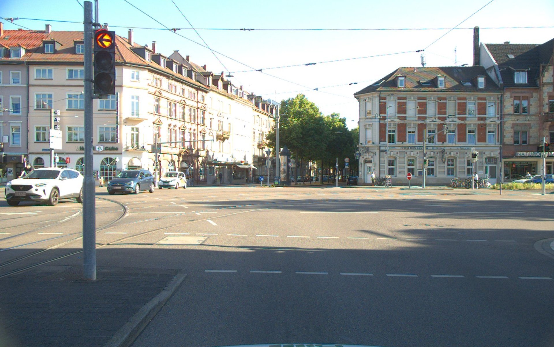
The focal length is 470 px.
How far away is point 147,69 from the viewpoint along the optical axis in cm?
5885

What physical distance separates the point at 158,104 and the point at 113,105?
636cm

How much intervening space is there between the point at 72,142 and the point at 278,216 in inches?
1944

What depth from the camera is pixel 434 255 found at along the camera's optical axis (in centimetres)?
870

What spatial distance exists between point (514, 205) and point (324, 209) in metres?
9.42

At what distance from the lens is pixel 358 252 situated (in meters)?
8.81

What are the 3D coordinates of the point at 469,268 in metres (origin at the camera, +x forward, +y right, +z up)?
(7.56, 3.04, -1.51)

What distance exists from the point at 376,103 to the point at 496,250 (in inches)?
1964

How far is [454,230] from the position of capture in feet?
40.6

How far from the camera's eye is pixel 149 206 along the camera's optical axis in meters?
19.1

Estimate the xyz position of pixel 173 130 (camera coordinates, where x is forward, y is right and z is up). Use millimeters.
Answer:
(66410, -15398, 5450)

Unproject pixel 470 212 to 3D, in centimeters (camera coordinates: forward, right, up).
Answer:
(1735, 703, -148)

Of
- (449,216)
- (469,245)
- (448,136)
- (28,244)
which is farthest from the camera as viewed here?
(448,136)

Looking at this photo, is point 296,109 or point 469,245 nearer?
point 469,245

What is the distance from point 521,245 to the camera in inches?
399

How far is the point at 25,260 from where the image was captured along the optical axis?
7454mm

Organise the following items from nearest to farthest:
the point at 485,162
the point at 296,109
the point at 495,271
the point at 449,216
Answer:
the point at 495,271
the point at 449,216
the point at 485,162
the point at 296,109

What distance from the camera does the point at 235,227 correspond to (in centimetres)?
1203

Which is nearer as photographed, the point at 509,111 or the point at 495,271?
the point at 495,271

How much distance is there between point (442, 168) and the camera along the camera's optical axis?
58.0 meters

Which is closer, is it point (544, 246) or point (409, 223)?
point (544, 246)

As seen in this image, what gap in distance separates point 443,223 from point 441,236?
275 cm

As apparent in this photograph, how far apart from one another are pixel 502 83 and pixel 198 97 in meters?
43.5
